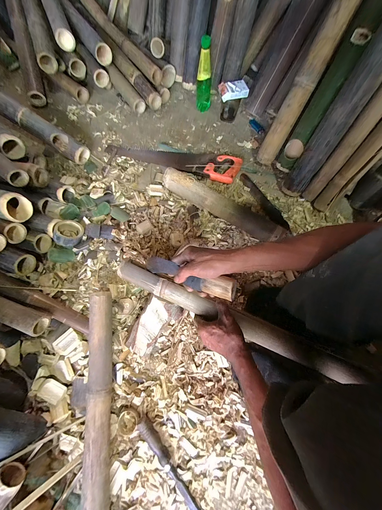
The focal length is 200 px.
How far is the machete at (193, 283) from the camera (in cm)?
42.0
